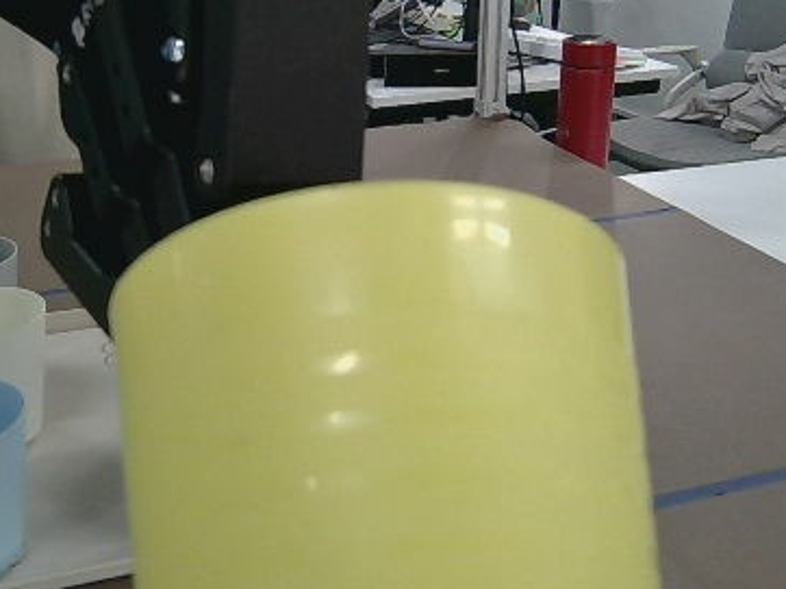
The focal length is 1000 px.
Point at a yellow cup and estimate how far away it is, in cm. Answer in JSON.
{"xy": [389, 494], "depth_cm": 11.5}
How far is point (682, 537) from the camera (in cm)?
52.1
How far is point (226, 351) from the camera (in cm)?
12.3
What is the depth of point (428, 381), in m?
0.118
